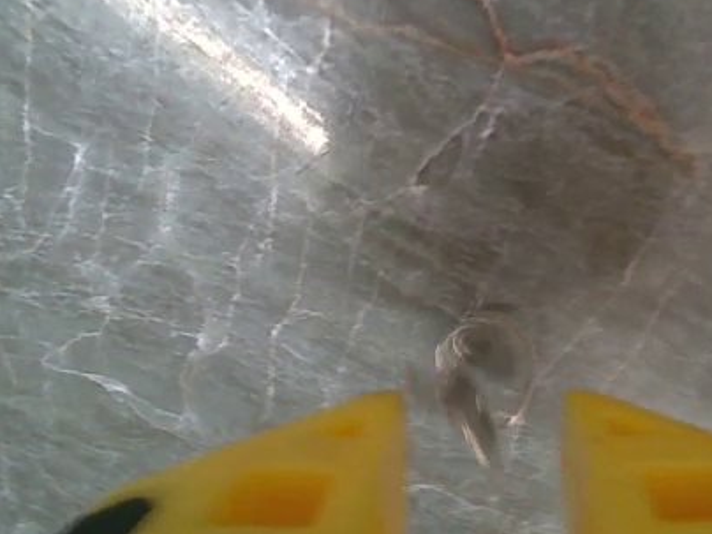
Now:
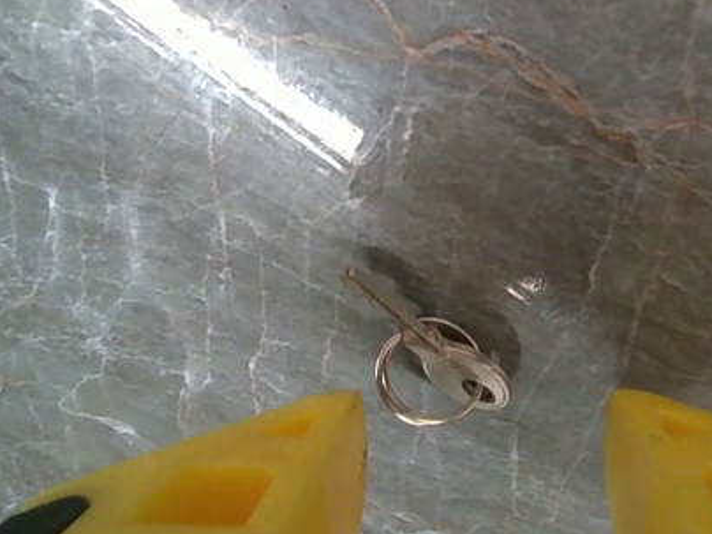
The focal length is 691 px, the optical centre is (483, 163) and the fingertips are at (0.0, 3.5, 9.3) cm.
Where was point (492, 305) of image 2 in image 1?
[531, 291]
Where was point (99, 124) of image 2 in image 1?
[154, 84]
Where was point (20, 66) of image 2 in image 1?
[69, 13]
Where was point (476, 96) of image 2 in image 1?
[561, 105]
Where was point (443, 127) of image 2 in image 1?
[523, 130]
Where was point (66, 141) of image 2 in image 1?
[109, 98]
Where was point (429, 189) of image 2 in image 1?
[495, 183]
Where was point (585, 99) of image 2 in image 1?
[661, 121]
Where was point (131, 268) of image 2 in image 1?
[159, 231]
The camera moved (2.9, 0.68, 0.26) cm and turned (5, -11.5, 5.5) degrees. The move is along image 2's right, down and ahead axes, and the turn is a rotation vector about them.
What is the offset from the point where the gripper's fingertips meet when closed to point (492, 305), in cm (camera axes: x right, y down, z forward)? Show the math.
In image 1: (531, 291)
Lens distortion: small
Corrected for the turn = (531, 291) rotated by (-5, 11.5, -5.5) degrees = (693, 348)
Disparity in x = 693 − 492 = 201 px
Pixels from centre = 693 − 483 = 210 px
Depth = (focal length × move right − pixels from centre × move ahead) / disparity = (691 × 2.9 − 210 × 0.26) / 201 = (2003.9 − 54.6) / 201 = 1949.3 / 201 = 9.7 cm
Right of the camera = (x − centre x) × depth / focal length = (492 − 483) × 9.7 / 691 = 0.1 cm
Down from the camera = (y − centre y) × depth / focal length = (305 − 163) × 9.7 / 691 = 2.0 cm
From the fingertips = (right, down, depth) − fingertips = (0.1, 2.0, 9.7) − (0.0, 3.5, 9.3) = (0.1, -1.5, 0.4) cm
Between the fingers? maybe
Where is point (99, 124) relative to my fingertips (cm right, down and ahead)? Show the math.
In image 1: (154, 84)
Lens distortion: small
Corrected for the turn = (154, 84) rotated by (-5, 11.5, -5.5) degrees = (309, 171)
Disparity in x = 309 − 99 = 210 px
Pixels from centre = 309 − 483 = -174 px
Depth = (focal length × move right − pixels from centre × move ahead) / disparity = (691 × 2.9 − (-174) × 0.26) / 210 = (2003.9 − (-45.24)) / 210 = 2049.14 / 210 = 9.8 cm
Right of the camera = (x − centre x) × depth / focal length = (99 − 483) × 9.8 / 691 = -5.4 cm
Down from the camera = (y − centre y) × depth / focal length = (124 − 163) × 9.8 / 691 = -0.6 cm
From the fingertips = (right, down, depth) − fingertips = (-5.4, -0.6, 9.8) − (0.0, 3.5, 9.3) = (-5.4, -4.1, 0.5) cm
Between the fingers? no
